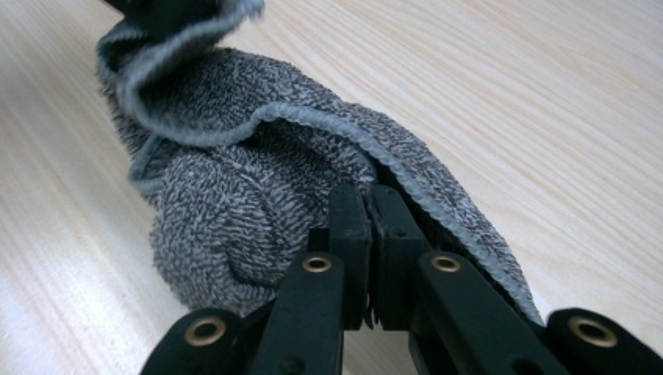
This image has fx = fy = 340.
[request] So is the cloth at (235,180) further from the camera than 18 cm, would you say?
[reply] No.
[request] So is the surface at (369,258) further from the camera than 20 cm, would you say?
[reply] No.
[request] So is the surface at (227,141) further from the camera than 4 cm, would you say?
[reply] Yes.
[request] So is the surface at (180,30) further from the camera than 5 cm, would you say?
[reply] Yes.
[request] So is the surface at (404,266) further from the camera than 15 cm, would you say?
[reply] No.
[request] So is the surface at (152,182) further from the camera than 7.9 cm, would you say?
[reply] Yes.
